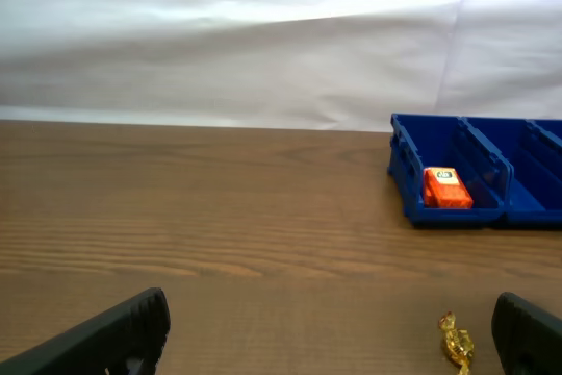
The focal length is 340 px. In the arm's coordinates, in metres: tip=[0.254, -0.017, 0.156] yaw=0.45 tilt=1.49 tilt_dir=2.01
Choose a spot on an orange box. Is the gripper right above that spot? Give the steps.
Orange box: pixel (445, 192)
Going straight down, the gripper lands: below the picture
Offset right in the picture ≈ 0.126 m
Offset up in the picture ≈ 0.261 m
Picture right, in the arm's axes = (cos(yaw), sin(yaw)) = (cos(0.45), sin(0.45)) = (0.900, 0.435)
Picture up, in the arm's axes = (-sin(yaw), cos(yaw)) = (-0.435, 0.900)
Move = offset right · picture right + offset up · picture up = 0.126 · (0.900, 0.435) + 0.261 · (-0.435, 0.900) = (0.000, 0.290) m
Goal = tip + move = (0.254, -0.017) + (0.000, 0.290) = (0.254, 0.273) m
Length of the move = √(0.000² + 0.290²) = 0.290 m
Lined up (within 0.02 m)? 0.290 ≥ 0.02, so no
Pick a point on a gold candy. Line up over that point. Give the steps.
Gold candy: pixel (457, 342)
Going straight down, the gripper lands: below the picture
Offset right in the picture ≈ 0.104 m
Offset up in the picture ≈ 0.101 m
Picture right, in the arm's axes = (cos(yaw), sin(yaw)) = (cos(0.45), sin(0.45)) = (0.900, 0.435)
Picture up, in the arm's axes = (-sin(yaw), cos(yaw)) = (-0.435, 0.900)
Move = offset right · picture right + offset up · picture up = 0.104 · (0.900, 0.435) + 0.101 · (-0.435, 0.900) = (0.050, 0.136) m
Goal = tip + move = (0.254, -0.017) + (0.050, 0.136) = (0.304, 0.119) m
Length of the move = √(0.050² + 0.136²) = 0.145 m
Lined up before the move (within 0.02 m)? 0.145 ≥ 0.02, so no
